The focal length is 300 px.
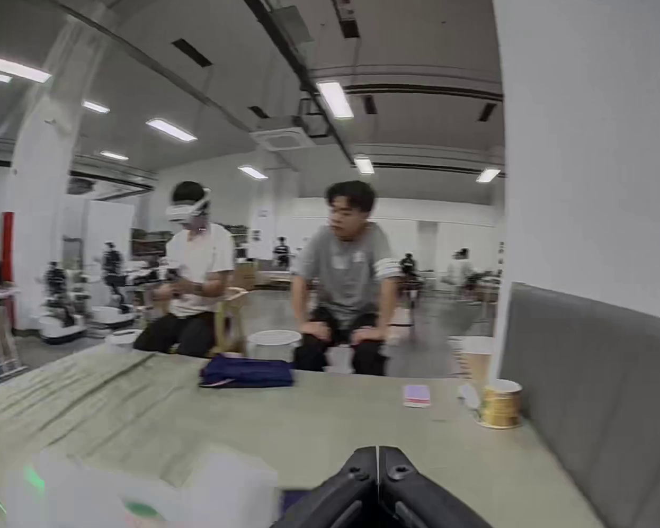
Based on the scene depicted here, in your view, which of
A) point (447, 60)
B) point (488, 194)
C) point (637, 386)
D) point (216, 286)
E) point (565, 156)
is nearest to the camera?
point (637, 386)

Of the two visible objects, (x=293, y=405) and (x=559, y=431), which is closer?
(x=559, y=431)

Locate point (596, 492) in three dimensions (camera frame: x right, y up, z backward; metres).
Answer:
(0.472, -0.394, -0.276)

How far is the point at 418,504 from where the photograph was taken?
5.9 cm

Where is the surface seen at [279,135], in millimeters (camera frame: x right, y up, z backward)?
(-1033, 2508, -5615)

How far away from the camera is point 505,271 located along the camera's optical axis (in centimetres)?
131.0

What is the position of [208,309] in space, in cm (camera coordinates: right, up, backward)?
(-65.2, -22.0, -153.5)

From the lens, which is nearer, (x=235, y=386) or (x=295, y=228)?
(x=235, y=386)

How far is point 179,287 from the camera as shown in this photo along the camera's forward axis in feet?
4.694

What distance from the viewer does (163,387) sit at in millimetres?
869

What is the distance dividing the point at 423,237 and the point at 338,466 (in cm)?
758.3

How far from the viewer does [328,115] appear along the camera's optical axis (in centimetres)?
538.6

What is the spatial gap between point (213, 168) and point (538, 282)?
9.854 m

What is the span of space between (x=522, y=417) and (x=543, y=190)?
32.00 inches

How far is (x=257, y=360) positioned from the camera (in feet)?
3.535

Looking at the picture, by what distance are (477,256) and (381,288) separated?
6869mm

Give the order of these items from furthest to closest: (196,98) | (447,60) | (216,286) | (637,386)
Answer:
(196,98)
(447,60)
(216,286)
(637,386)

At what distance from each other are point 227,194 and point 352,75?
17.429 feet

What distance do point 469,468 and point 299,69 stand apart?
4674mm

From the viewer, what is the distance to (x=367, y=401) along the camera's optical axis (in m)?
0.833

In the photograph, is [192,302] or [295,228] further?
[295,228]

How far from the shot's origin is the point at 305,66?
3794 millimetres

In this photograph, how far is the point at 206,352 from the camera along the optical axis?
1.358 m
